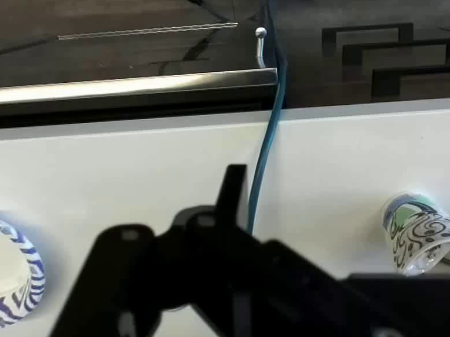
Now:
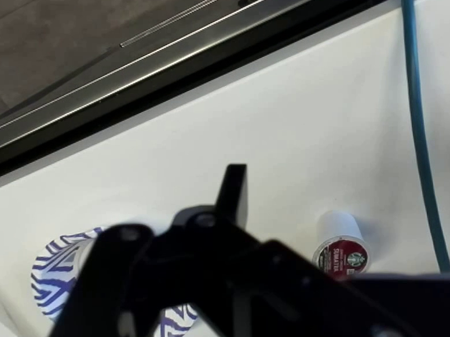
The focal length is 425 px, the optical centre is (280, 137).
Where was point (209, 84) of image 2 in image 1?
[113, 124]
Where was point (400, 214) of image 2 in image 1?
hidden
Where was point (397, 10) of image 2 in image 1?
[265, 123]
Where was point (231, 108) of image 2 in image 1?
[123, 149]
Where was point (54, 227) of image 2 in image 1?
out of view
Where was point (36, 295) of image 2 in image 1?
out of view
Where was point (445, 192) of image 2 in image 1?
hidden
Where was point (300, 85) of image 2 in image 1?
[182, 150]
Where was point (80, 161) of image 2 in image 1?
out of view
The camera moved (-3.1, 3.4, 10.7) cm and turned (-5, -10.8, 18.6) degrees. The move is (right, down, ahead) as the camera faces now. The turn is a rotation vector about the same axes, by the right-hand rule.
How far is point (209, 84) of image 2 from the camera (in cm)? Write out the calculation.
Match in image 1: (113, 124)
Lens distortion: small
Corrected for the turn = (113, 124) rotated by (5, 10.8, -18.6) degrees = (197, 128)
Disparity in y = 128 - 84 = 44 px
Pixels from centre = 128 - 137 = -9 px
Depth = (focal length · move down - pixels from centre · move ahead) / disparity = (425 · 3.4 - (-9) · 10.7) / 44 = (1445 - (-96.3)) / 44 = 1541.3 / 44 = 35.0 cm
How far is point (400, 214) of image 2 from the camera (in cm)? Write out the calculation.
Match in image 1: hidden, so can't triangulate
Estimated depth ≈ 38.3 cm
